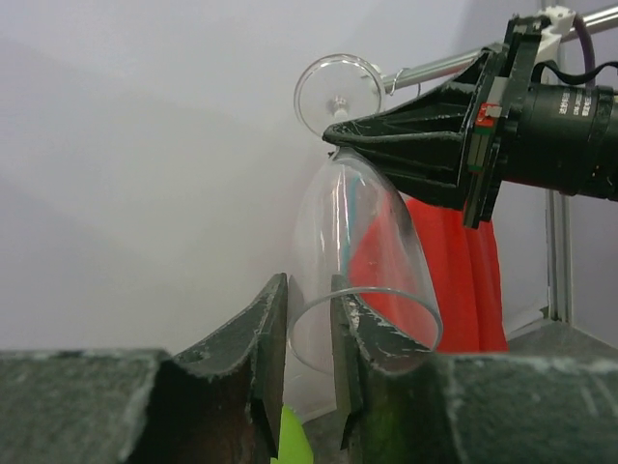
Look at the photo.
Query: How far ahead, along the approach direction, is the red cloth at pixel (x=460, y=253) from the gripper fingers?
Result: 9.1 in
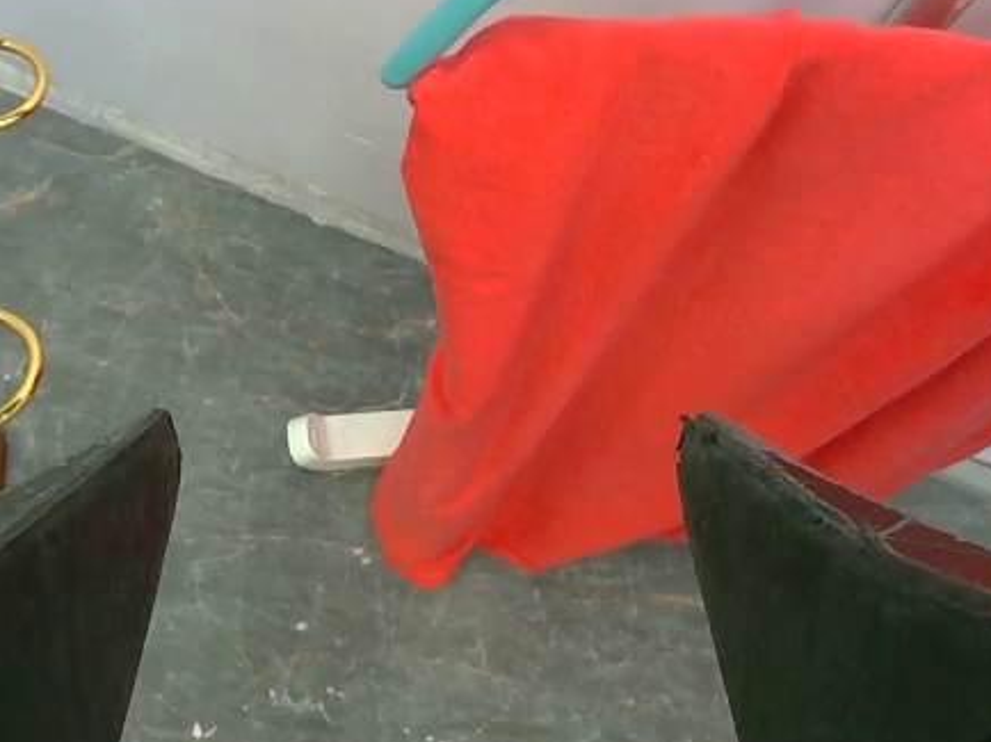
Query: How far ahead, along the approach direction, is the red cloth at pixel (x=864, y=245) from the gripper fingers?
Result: 4.8 in
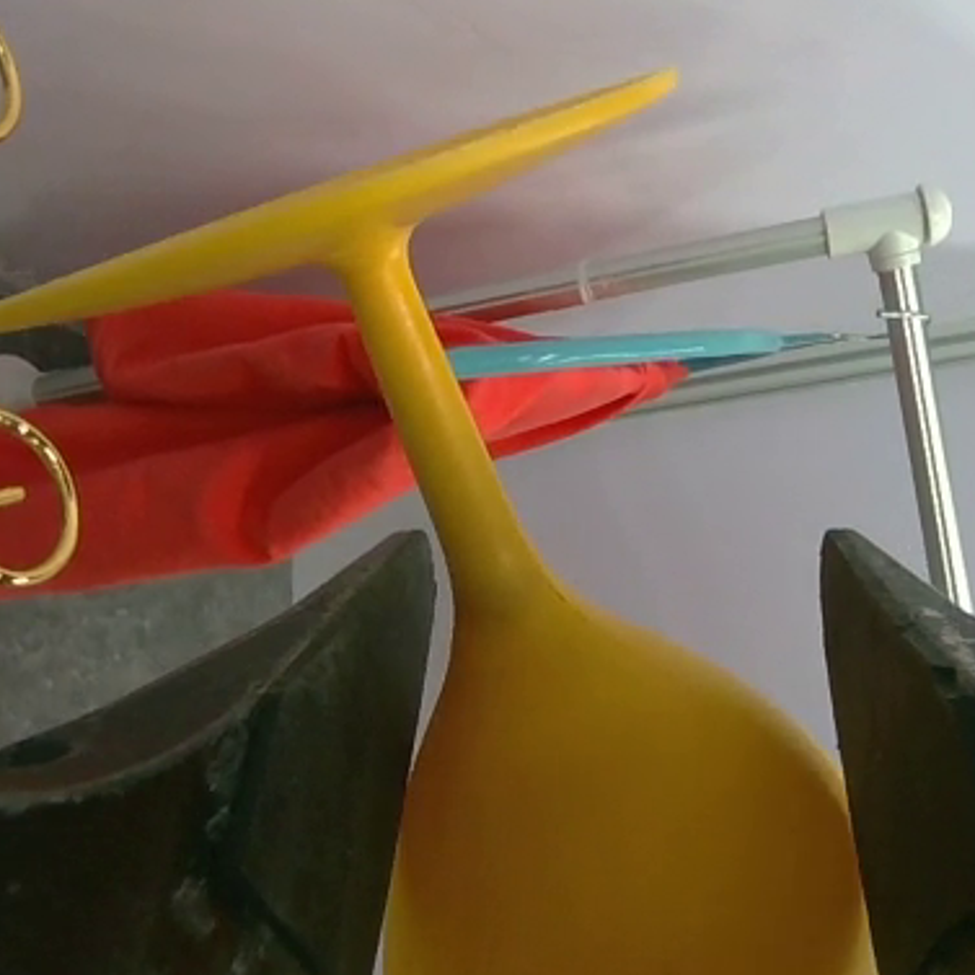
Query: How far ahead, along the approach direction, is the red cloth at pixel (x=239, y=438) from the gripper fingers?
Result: 7.6 in
